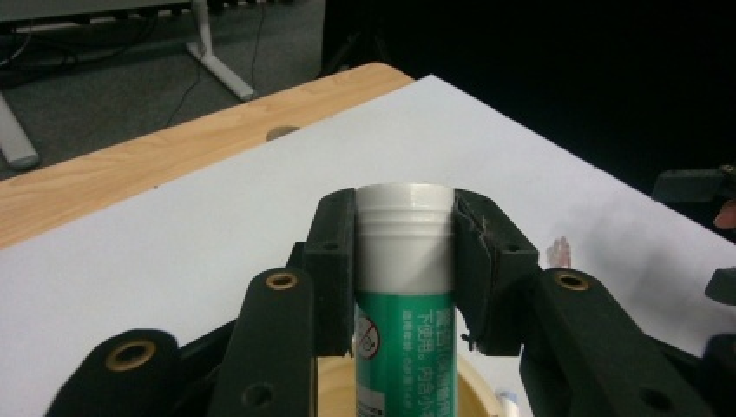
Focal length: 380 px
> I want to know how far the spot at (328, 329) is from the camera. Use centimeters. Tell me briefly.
From where the picture was taken, the spot at (328, 329) is about 7.7 centimeters away.
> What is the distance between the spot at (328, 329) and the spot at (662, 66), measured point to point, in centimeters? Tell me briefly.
Measured in 3D, the distance from the spot at (328, 329) to the spot at (662, 66) is 79.1 centimeters.
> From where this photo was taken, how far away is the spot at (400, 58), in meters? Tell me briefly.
Looking through the camera, the spot at (400, 58) is about 1.262 meters away.
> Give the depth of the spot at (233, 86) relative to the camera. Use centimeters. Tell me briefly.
The estimated depth of the spot at (233, 86) from the camera is 155.3 centimeters.
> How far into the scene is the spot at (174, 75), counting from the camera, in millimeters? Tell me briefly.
Relative to the camera, the spot at (174, 75) sits at a depth of 1579 millimeters.
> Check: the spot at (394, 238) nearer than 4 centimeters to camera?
No.
